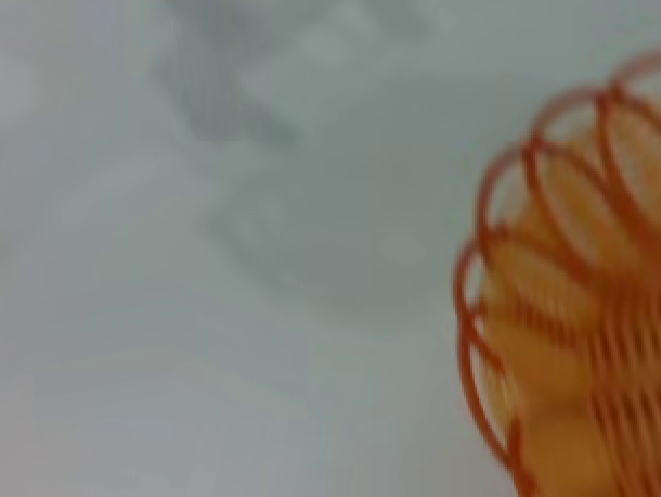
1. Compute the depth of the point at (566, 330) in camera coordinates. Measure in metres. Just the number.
0.333
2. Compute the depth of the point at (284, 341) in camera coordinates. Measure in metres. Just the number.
0.396
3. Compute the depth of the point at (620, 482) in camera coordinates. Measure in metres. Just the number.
0.308
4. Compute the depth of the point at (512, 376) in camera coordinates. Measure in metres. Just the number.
0.312
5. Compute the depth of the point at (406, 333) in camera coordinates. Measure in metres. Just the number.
0.387
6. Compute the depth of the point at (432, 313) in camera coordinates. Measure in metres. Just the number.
0.389
